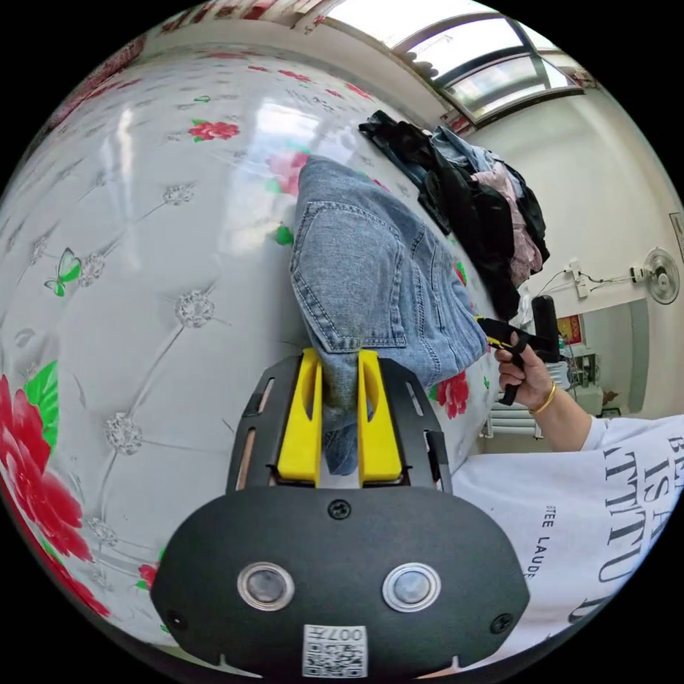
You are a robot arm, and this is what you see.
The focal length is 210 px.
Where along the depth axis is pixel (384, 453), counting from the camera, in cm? approx. 6.5 cm
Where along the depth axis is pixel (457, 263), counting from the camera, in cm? approx. 44.3 cm
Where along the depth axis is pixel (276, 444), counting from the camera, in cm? approx. 6.6 cm
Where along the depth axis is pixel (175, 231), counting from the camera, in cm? approx. 12.9 cm
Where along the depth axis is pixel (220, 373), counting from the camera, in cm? approx. 13.6 cm
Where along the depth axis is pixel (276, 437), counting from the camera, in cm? approx. 6.9 cm
